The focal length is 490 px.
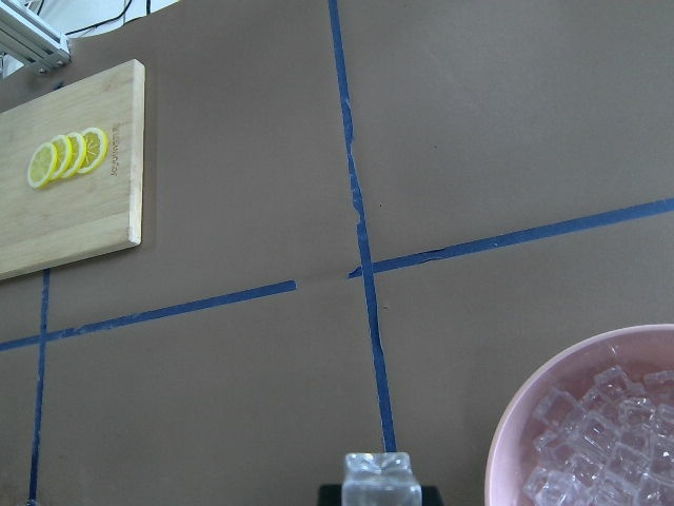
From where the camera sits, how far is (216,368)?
47.4 cm

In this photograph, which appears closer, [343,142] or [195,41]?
[343,142]

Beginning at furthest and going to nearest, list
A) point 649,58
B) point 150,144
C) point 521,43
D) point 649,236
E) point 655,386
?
point 150,144, point 521,43, point 649,58, point 649,236, point 655,386

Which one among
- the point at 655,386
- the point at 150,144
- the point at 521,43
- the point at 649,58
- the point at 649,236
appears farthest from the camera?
the point at 150,144

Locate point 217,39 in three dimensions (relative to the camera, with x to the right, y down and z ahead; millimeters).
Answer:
(-146, -255, 587)

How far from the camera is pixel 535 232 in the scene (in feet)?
1.317

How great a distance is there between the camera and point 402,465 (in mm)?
143

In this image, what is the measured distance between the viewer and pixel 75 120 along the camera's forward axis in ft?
2.017

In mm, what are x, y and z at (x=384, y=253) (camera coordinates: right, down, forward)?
(42, 2, 443)

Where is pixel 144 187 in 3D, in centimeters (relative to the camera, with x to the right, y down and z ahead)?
(-22.5, -7.5, 56.7)

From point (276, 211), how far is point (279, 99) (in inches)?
5.08

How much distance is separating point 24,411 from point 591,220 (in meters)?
0.612

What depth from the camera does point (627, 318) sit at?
1.189 feet

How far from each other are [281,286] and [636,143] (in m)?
0.328

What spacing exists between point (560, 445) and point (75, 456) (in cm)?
46.7

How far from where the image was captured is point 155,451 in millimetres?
474

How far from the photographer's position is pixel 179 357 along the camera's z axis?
49.2 cm

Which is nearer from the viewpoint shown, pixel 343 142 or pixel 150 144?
pixel 343 142

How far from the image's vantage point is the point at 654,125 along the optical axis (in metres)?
0.389

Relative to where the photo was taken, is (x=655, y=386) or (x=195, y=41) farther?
(x=195, y=41)

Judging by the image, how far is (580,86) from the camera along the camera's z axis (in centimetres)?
41.8

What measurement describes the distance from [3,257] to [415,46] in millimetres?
545

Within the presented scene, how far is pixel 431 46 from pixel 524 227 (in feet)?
0.675
